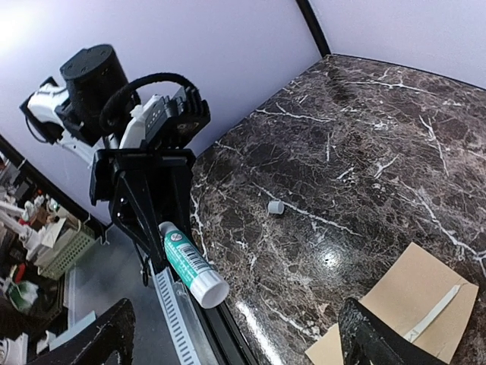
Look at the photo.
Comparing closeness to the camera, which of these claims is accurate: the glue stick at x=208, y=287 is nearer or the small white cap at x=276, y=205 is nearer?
The glue stick is nearer.
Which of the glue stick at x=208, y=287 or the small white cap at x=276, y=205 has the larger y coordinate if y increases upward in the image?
The small white cap.
